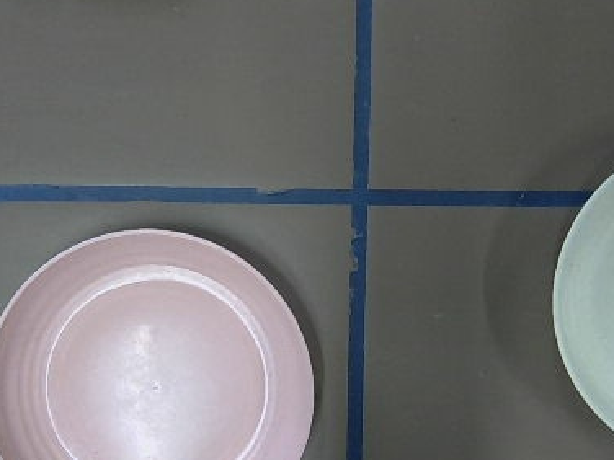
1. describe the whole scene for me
A grey surface is seen from above, divided by two crossing strips of tape. A round dish sits at the lower left, and part of another shows at the right edge. A small dark patch is just visible at the top left edge.
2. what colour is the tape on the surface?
The tape is blue.
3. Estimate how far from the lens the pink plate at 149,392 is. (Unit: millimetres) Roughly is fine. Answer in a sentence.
The pink plate at 149,392 sits about 478 mm away.
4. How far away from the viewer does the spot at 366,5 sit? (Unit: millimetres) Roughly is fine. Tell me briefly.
Around 484 mm.
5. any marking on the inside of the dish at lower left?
a pale circular ring
